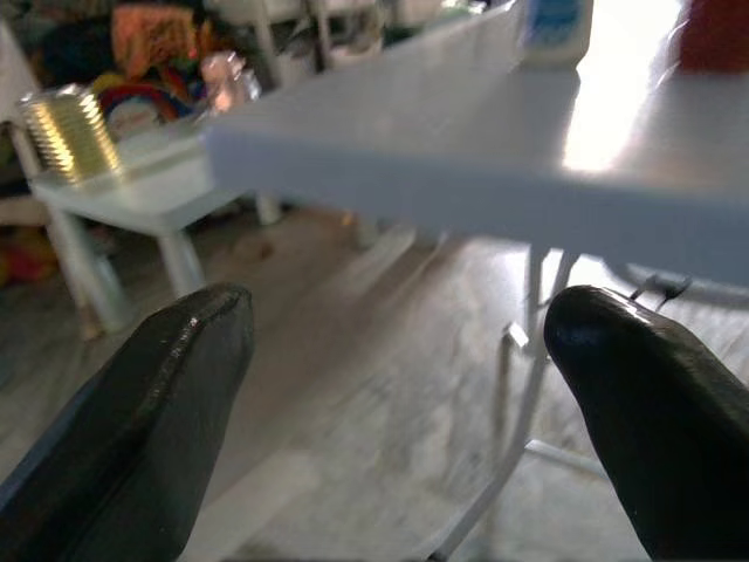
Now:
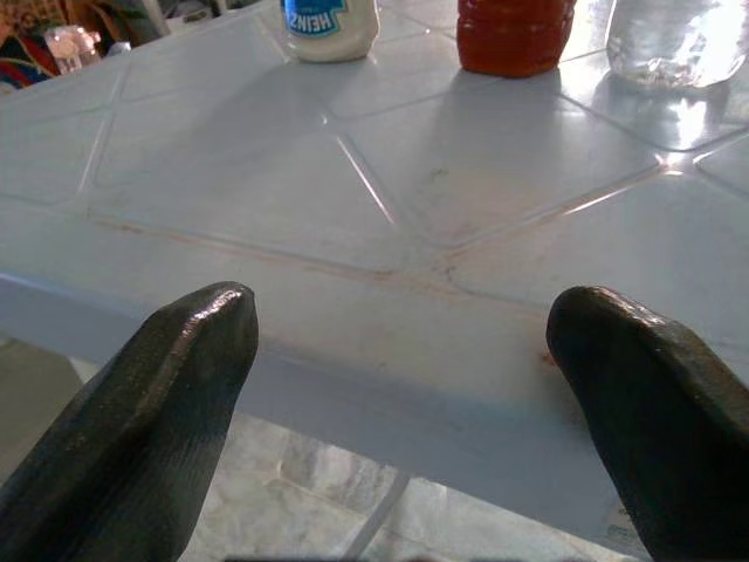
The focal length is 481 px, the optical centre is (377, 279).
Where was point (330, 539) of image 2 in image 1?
[429, 519]
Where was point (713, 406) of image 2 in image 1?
on the gripper
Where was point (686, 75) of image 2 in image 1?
out of view
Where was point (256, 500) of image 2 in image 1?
[357, 479]
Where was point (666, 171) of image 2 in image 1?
out of view
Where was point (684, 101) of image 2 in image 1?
out of view
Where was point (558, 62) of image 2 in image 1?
out of view
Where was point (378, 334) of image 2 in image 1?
out of view
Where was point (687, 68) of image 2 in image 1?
out of view
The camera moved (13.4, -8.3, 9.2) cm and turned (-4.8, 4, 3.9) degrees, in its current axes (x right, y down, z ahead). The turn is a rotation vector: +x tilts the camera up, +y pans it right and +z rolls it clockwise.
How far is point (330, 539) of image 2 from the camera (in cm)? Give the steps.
Same point in image 1: (429, 519)
Lens distortion: small
Corrected for the turn = (429, 519) rotated by (4.8, -4, -3.9) degrees = (408, 467)
Shift in x = 408 - 330 = 78 px
Pixels from centre = 408 - 377 = 31 px
Depth = (focal length * move right - pixels from centre * move ahead) / shift = (481 * 13.4 - 31 * 9.2) / 78 = (6445.4 - 285.2) / 78 = 6160.2 / 78 = 79.0 cm
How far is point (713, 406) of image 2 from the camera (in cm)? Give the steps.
Same point in image 1: it moves with the camera, so can't triangulate
Estimated depth ≈ 6.1 cm
